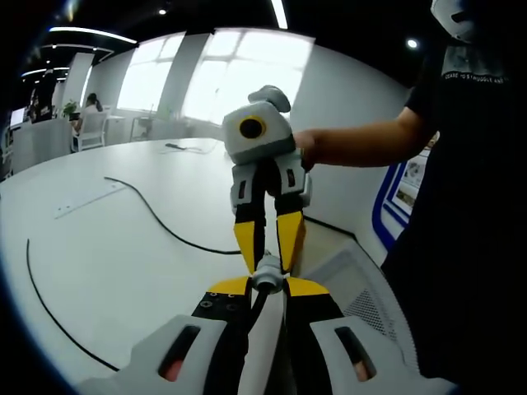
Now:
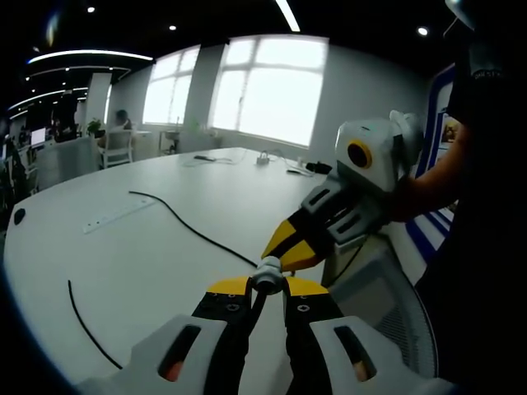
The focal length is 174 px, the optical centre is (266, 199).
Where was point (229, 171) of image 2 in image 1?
[199, 161]
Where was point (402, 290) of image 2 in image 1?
[374, 277]
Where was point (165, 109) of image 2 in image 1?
[141, 95]
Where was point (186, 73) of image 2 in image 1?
[167, 60]
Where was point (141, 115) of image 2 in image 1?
[116, 100]
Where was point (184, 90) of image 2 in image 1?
[163, 77]
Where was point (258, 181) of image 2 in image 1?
[228, 172]
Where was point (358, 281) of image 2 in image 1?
[329, 270]
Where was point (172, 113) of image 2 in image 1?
[147, 100]
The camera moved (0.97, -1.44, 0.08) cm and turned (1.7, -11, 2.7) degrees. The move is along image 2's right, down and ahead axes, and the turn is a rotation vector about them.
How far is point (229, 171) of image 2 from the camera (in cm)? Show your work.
Same point in image 1: (199, 161)
Lens distortion: small
Corrected for the turn = (199, 161) rotated by (-1.7, 11, -2.7) degrees = (234, 170)
Shift in x = 234 - 229 = 5 px, too small to triangulate
Depth by eye ≈ 104.9 cm
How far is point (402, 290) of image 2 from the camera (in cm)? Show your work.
Same point in image 1: (374, 277)
Lens distortion: too large to triangulate
Depth by eye ≈ 16.9 cm
